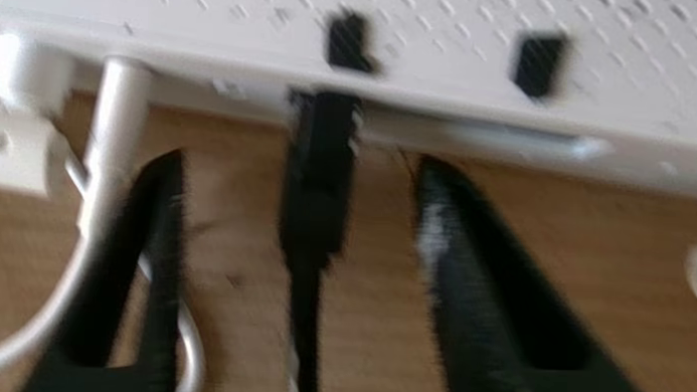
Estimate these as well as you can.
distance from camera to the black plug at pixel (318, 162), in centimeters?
12.2 cm.
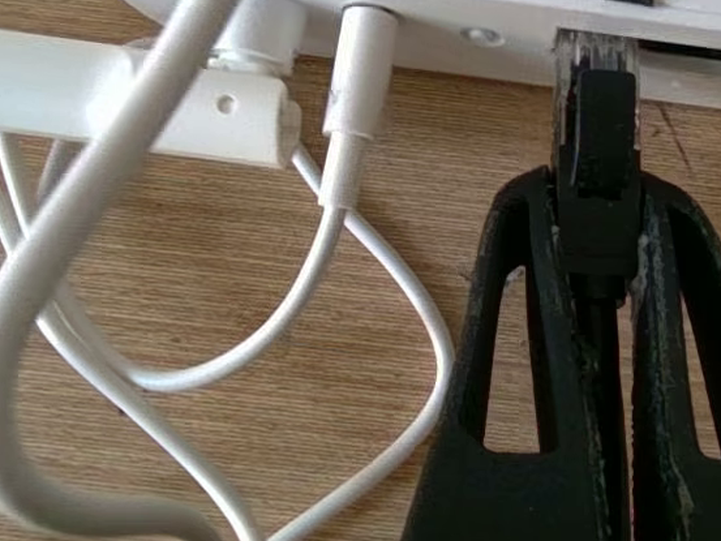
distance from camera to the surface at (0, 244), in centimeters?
18.3 cm.
